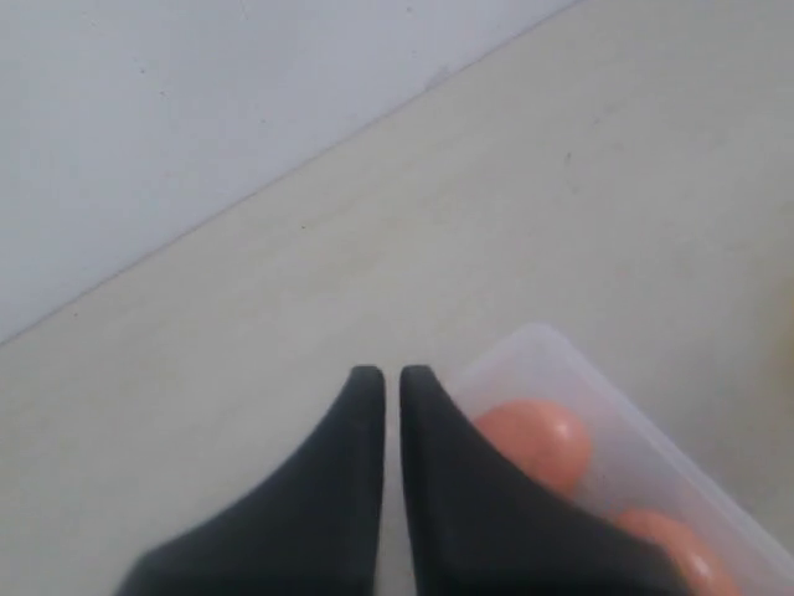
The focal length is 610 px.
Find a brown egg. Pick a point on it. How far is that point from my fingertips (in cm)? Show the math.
Where the fingertips would meet: pixel (403, 433), depth ≈ 12.0 cm
Brown egg: pixel (539, 435), depth ≈ 23.5 cm
Ahead = object depth - fingertip depth = 23.5 - 12.0 = 11.5 cm
Right of the fingertips ≈ 5.4 cm
Down from the fingertips ≈ 3.1 cm
Total distance = √(ahead² + right² + down²) = √(11.5² + 5.4² + 3.1²) = 13.1 cm
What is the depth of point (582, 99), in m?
0.384
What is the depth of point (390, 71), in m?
0.402
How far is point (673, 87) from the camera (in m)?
0.374
